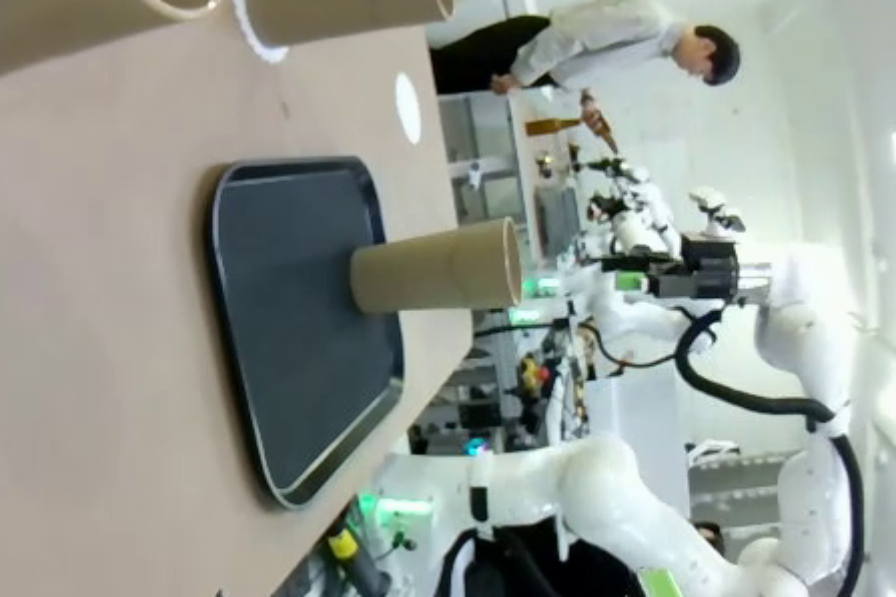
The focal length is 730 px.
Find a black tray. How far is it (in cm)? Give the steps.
Position in the image: (315, 365)
Edge pixels: (281, 160), (334, 470)
Size in the image = √((334 − 281)² + (470 − 160)²) = 314 px
Actual size ≈ 26.2 cm
Distance = focal length × actual size ÷ size in the image = 730 × 26.2 ÷ 314 = 60.9 cm
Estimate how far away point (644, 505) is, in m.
0.942
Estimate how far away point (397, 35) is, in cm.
96.5
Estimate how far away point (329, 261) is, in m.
0.670
